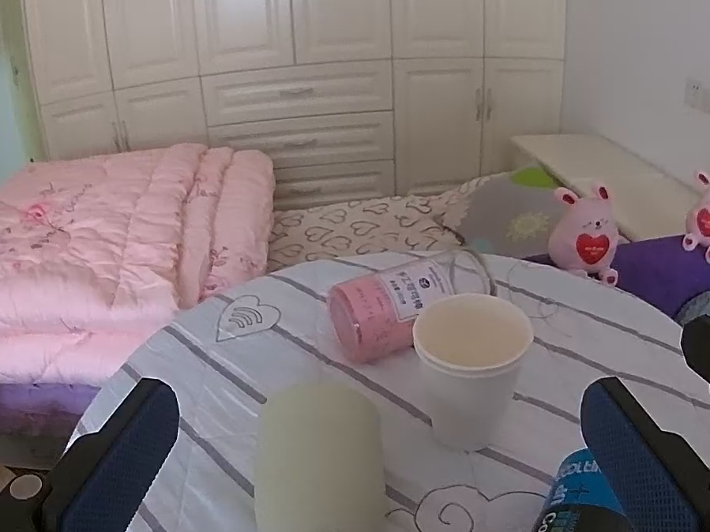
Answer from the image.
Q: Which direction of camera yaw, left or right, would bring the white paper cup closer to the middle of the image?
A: Right
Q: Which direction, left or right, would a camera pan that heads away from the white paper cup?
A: Left
